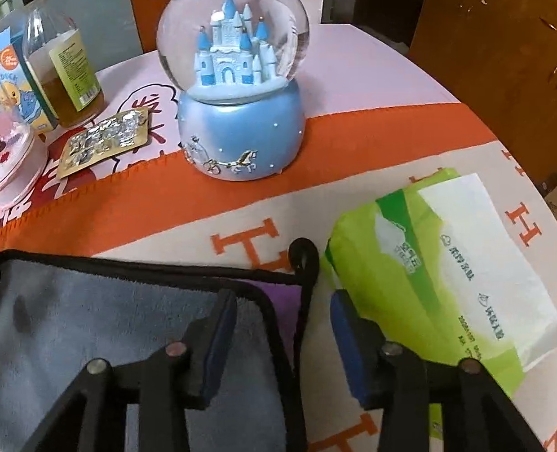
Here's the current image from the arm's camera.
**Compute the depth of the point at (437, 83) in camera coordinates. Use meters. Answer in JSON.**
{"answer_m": 0.329}

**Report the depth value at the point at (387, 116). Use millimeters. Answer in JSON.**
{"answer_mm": 270}

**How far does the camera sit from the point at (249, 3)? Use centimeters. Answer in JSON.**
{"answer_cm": 12.8}

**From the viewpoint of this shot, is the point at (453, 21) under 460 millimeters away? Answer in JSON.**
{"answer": false}

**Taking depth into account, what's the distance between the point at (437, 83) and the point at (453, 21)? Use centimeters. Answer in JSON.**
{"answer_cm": 151.7}

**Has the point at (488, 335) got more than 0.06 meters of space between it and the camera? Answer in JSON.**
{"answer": true}

